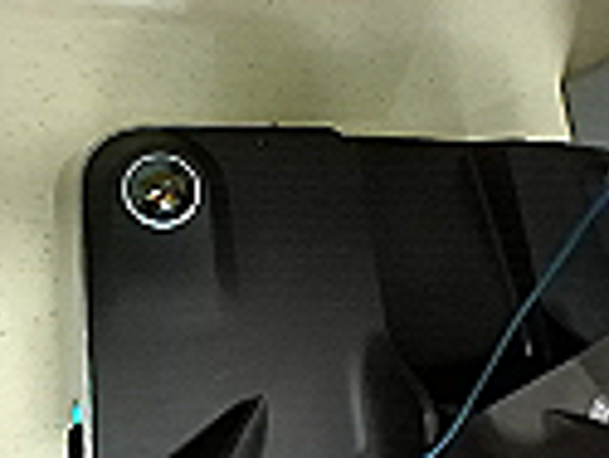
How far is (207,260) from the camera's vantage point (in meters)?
0.347

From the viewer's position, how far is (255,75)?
0.698 meters

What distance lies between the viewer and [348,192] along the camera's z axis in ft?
1.296

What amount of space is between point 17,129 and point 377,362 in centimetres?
52.0

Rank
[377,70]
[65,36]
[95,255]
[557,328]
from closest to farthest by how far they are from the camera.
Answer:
[95,255] < [557,328] < [65,36] < [377,70]

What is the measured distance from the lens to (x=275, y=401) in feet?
1.125

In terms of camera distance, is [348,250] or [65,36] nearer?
[348,250]

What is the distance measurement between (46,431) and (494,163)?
609 millimetres

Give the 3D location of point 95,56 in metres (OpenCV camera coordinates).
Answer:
(-0.279, -0.232, 0.612)

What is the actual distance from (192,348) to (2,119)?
431 millimetres

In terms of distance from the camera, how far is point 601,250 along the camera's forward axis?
509mm

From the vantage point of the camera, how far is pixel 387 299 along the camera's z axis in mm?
419

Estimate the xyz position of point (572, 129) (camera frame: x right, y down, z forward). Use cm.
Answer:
(60.8, -22.7, 96.9)

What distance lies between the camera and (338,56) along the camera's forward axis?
2.494 ft

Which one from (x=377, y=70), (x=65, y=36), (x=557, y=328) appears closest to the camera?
(x=557, y=328)

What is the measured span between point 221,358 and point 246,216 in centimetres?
11.1

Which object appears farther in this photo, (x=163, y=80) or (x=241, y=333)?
(x=163, y=80)

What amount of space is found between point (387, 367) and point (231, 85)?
49.3 cm

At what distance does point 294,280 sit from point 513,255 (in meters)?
0.265

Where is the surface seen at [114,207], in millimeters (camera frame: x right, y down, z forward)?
(-136, -16, 329)

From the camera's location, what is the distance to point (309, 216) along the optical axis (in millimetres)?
380

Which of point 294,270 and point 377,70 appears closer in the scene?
point 294,270

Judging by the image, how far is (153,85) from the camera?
0.636 metres
